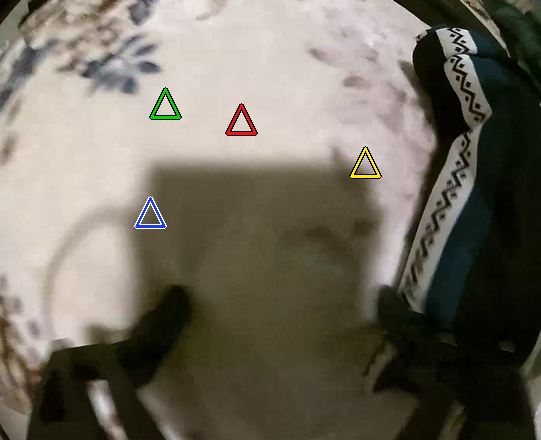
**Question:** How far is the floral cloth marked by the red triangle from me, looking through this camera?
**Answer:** The depth is 12.0 cm.

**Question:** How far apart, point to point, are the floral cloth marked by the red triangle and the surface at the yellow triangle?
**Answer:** It comes to 7.4 cm.

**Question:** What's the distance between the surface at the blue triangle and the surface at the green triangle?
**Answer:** Roughly 6.5 cm.

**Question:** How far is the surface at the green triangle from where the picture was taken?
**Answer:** The camera is 11.7 cm from the surface at the green triangle.

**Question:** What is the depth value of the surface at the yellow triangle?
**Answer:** Approximately 12.5 cm.

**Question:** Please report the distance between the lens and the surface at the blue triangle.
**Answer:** Close to 10.6 cm.

